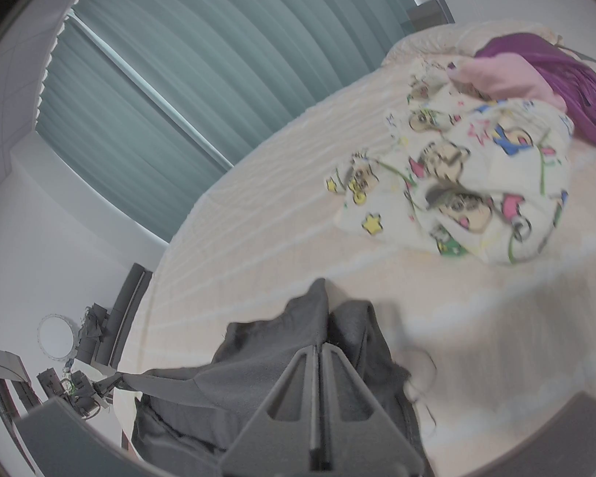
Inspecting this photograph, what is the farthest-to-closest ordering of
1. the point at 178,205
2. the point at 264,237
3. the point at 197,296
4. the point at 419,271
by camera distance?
the point at 178,205
the point at 197,296
the point at 264,237
the point at 419,271

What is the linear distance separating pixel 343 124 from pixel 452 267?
462 millimetres

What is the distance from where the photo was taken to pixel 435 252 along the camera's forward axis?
0.134m

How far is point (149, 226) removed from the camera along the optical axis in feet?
7.024

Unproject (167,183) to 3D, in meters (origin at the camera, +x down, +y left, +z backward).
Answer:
(-0.573, 1.350, -1.724)

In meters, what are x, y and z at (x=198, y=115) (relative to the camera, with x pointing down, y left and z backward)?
(-0.954, 0.787, -1.255)

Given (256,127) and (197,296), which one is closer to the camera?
(197,296)

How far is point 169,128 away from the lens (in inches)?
52.10

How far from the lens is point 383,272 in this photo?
160mm

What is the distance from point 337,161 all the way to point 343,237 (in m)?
0.189

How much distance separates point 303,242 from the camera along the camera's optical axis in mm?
257

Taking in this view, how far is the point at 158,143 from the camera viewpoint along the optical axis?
4.635ft

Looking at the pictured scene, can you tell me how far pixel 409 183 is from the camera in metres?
0.169

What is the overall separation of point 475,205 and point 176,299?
0.641 metres

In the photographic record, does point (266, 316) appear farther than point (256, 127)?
No

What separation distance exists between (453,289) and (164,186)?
2.310 meters

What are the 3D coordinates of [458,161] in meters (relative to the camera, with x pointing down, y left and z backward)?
(-0.057, -0.114, -0.104)

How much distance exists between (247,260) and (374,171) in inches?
9.75

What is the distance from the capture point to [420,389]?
88 millimetres

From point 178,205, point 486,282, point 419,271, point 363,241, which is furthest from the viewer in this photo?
point 178,205

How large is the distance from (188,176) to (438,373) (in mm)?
2059

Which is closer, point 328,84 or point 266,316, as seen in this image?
point 266,316

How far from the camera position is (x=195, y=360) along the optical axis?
10.30 inches
